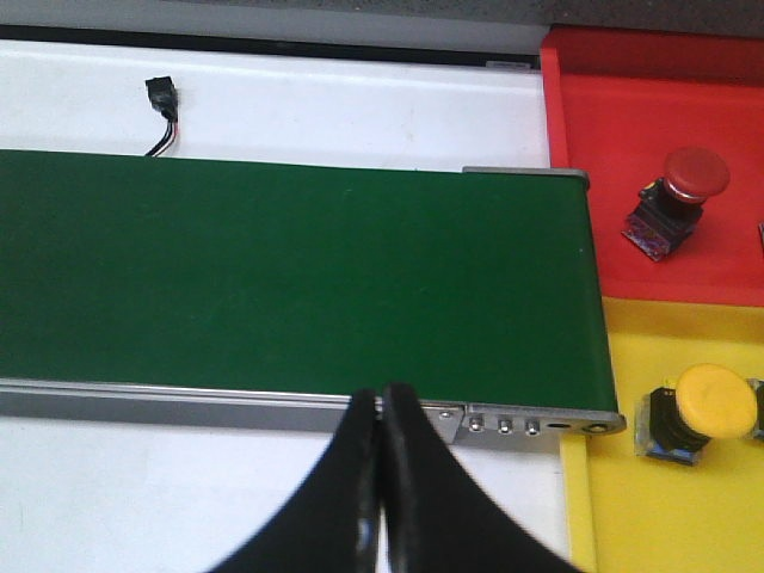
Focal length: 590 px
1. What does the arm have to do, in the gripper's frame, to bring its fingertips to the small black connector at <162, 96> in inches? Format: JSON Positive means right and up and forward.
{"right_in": -7.0, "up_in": 1.5, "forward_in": 15.6}
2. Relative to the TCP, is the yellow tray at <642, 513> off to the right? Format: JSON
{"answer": true}
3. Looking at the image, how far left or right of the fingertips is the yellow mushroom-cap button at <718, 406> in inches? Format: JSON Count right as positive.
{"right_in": 6.3}
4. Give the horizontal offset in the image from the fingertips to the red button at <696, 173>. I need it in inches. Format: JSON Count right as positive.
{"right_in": 7.3}
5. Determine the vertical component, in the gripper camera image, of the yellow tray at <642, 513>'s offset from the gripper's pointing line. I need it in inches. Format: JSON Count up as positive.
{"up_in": -6.7}
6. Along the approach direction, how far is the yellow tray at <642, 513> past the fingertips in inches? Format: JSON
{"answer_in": 6.5}
